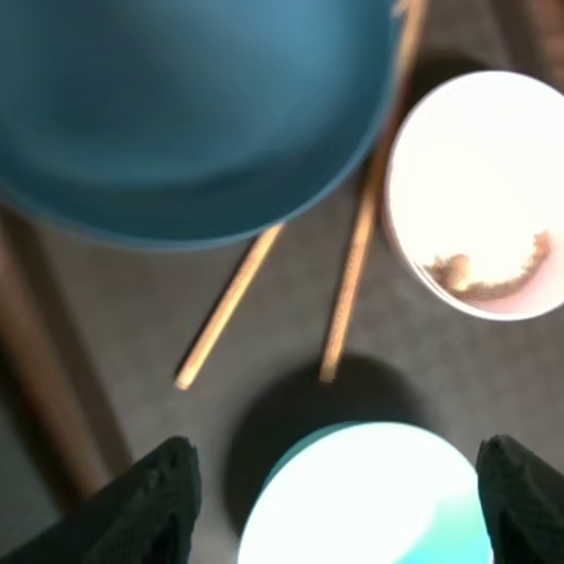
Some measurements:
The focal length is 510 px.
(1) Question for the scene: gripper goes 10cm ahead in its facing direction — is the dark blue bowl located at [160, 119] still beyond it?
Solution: yes
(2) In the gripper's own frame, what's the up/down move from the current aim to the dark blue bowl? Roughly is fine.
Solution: up: 3cm
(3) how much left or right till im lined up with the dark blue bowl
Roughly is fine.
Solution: left: 9cm
